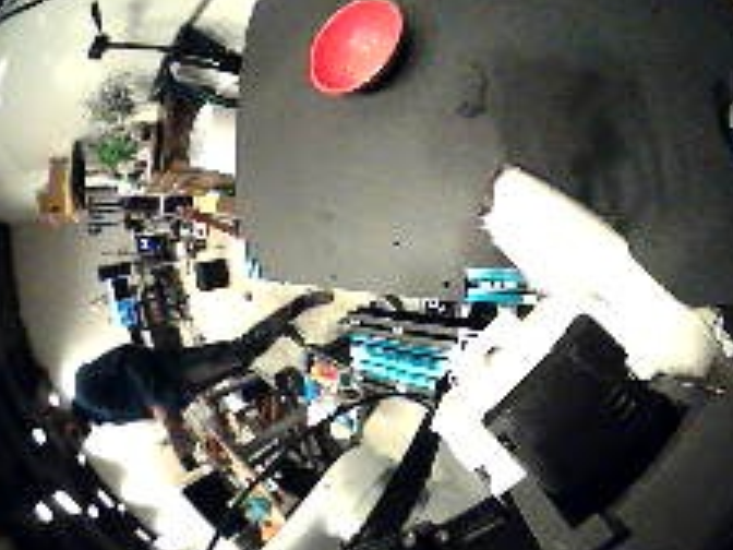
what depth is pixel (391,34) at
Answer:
Roughly 26.3cm.
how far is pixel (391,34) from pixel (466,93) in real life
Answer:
Roughly 15.6cm.
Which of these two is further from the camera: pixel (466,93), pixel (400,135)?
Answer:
Pixel (400,135).
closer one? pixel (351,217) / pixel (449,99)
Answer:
Pixel (449,99).
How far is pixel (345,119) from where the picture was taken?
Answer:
Roughly 36.2cm.
